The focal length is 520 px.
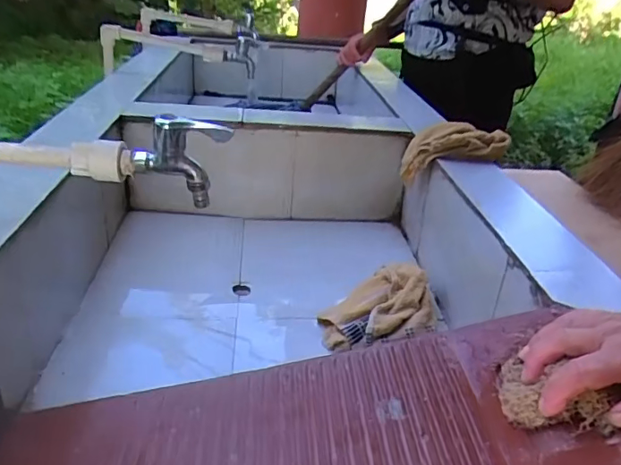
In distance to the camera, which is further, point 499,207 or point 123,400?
point 499,207

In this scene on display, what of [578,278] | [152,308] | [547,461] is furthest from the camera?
[578,278]

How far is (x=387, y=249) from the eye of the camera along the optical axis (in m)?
0.917

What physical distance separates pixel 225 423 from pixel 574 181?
258.7cm

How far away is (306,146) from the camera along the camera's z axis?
2.906ft

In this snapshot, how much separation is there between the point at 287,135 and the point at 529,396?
599 millimetres

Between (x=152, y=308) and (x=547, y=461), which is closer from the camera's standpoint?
(x=547, y=461)

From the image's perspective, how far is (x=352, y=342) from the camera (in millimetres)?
661

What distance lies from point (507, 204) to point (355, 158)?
0.806 meters

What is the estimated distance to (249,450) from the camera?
40.6cm

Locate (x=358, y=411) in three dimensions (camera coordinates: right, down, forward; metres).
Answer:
(0.039, 0.145, 0.417)

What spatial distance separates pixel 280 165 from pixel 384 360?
514mm

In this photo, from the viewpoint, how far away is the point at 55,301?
2.363 ft

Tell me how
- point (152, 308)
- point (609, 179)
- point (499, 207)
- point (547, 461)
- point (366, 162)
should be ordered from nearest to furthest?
point (547, 461) < point (152, 308) < point (366, 162) < point (499, 207) < point (609, 179)

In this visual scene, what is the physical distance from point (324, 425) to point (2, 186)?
44.7 centimetres

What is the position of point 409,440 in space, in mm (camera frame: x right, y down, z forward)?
(74, 156, 386)

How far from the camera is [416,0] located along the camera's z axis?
46.28 inches

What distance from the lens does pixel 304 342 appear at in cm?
72.1

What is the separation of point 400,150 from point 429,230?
0.163 m

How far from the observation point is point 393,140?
2.921 feet

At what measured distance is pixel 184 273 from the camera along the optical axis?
0.756 m

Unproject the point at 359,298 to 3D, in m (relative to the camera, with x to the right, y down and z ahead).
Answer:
(0.068, 0.092, 0.721)

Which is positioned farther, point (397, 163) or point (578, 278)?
point (578, 278)
